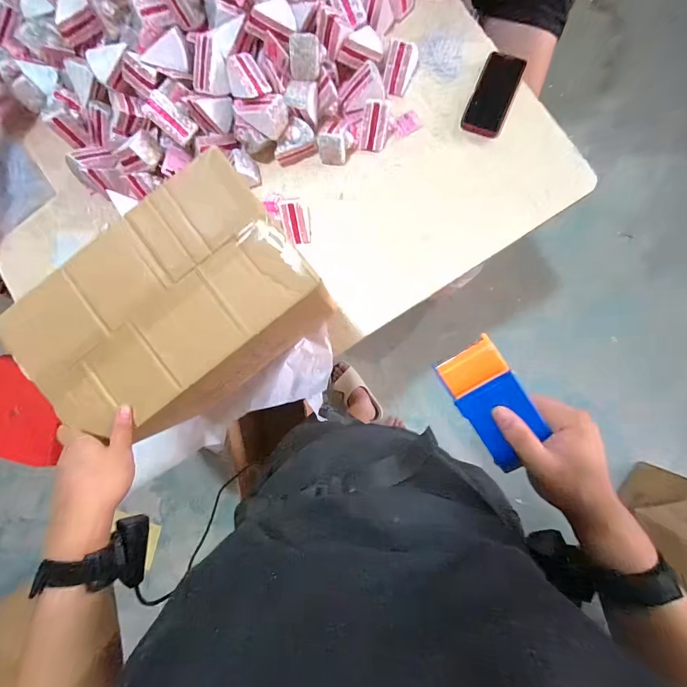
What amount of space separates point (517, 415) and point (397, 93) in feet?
2.440

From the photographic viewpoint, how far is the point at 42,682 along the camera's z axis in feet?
1.024

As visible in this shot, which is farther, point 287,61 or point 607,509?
point 287,61

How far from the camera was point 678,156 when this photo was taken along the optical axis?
5.083ft

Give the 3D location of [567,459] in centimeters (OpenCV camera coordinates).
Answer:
(20.1, 10.4, 32.2)

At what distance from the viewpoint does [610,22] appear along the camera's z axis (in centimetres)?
139.9

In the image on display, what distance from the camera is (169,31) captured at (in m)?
0.670

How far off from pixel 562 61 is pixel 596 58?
0.139 meters

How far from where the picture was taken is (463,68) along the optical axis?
0.756 metres

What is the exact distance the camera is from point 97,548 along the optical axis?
365 mm

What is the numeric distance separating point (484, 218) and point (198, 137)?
24.52 inches

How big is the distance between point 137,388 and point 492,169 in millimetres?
767

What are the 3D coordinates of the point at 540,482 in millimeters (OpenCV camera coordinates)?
(182, 128, 332)

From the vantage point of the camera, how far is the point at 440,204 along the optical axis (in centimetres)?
81.6

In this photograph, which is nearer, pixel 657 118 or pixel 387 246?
pixel 387 246

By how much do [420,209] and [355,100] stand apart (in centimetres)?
26.2

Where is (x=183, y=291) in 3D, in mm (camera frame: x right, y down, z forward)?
(-203, -66, 456)

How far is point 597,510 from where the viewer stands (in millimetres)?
317

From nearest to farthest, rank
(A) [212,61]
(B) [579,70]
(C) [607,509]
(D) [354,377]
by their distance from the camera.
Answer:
(C) [607,509], (A) [212,61], (D) [354,377], (B) [579,70]

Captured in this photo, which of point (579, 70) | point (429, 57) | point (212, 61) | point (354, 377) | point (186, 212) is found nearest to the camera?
point (186, 212)

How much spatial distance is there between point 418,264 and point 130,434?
69.4 centimetres

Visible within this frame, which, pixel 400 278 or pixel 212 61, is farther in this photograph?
pixel 400 278

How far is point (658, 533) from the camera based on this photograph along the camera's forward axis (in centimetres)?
89.1
